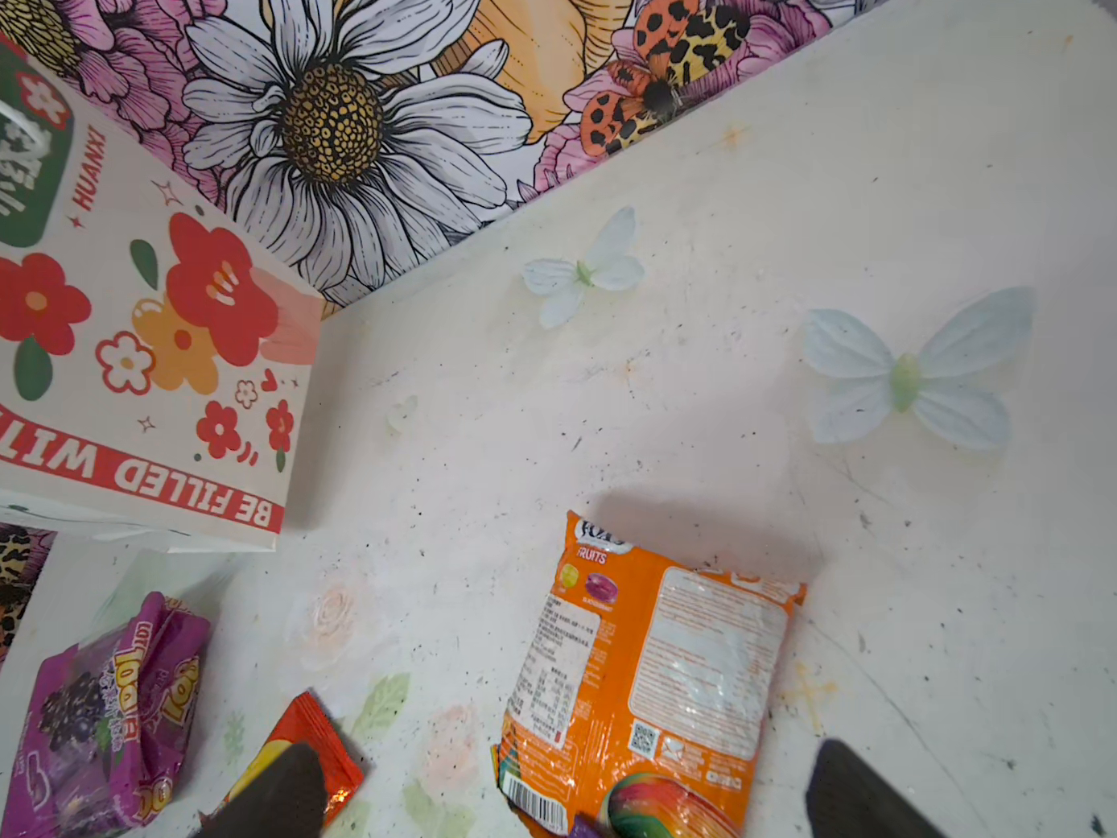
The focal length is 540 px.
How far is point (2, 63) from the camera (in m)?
0.296
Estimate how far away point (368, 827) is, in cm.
32.0
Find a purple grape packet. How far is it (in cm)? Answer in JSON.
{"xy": [108, 718], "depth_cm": 38.3}
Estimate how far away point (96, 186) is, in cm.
33.0
